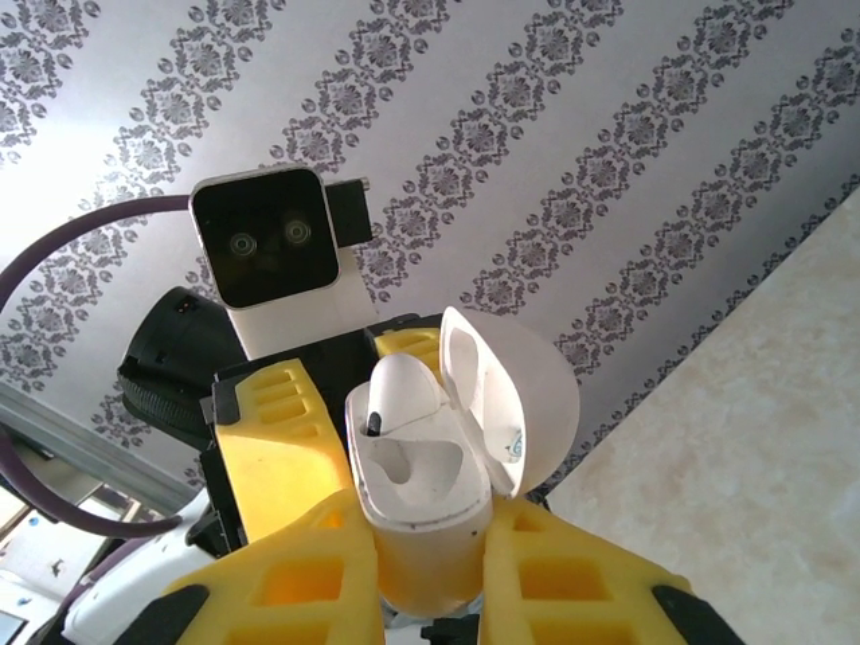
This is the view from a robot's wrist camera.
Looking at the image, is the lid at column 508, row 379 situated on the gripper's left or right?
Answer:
Right
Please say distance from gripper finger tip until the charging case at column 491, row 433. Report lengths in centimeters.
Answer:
2.0 centimeters
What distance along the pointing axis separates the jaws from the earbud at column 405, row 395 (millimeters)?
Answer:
16 millimeters
